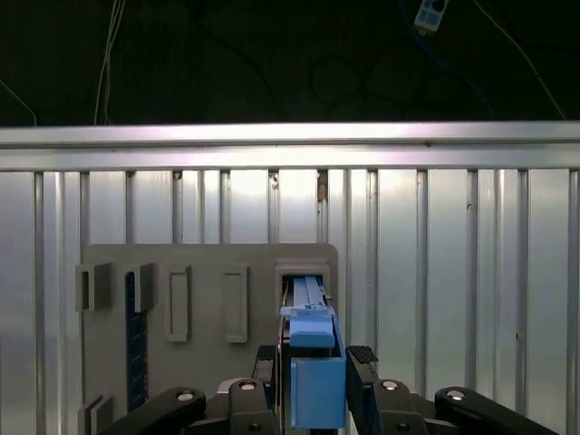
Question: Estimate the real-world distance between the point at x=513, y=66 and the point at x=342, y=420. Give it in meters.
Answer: Somewhere around 1.291 m.

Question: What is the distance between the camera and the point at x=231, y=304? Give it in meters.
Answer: The camera is 0.279 m from the point at x=231, y=304.

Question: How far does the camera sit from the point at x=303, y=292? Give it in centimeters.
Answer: Depth: 20.9 cm.

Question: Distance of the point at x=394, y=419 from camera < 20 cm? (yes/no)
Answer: Yes

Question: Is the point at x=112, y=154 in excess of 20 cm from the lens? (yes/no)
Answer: Yes

